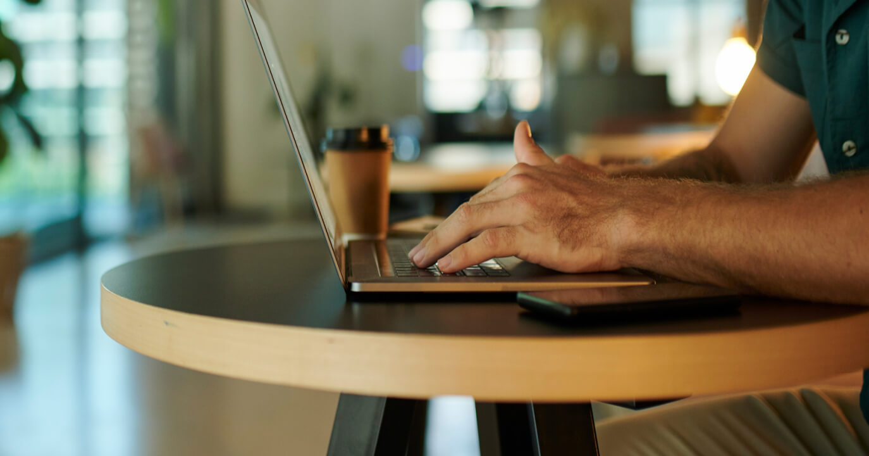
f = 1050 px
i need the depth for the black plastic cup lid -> About 1.33 m from the camera.
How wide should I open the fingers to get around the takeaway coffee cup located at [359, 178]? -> I'd put it at 0.08 m.
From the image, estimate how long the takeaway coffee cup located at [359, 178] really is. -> That's around 0.14 m.
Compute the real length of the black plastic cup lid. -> 0.09 m or so.
